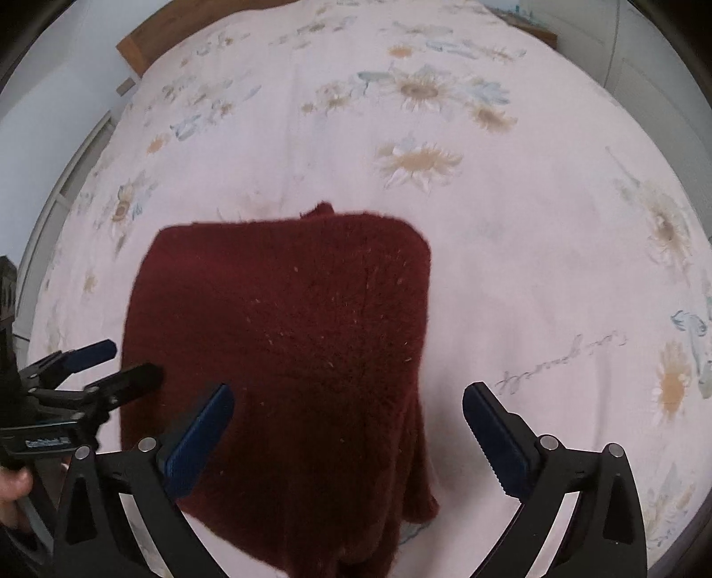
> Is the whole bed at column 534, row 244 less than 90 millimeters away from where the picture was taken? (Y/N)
N
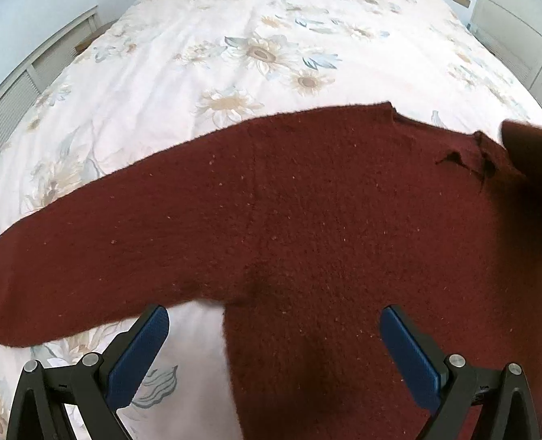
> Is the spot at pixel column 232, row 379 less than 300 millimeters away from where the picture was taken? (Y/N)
Y
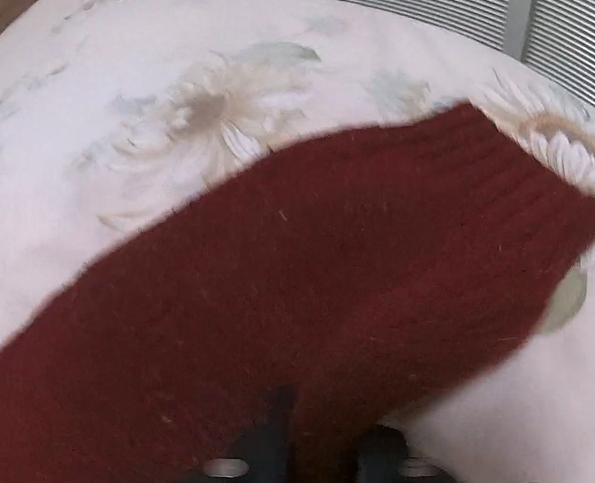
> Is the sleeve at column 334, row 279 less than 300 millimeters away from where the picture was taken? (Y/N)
Y
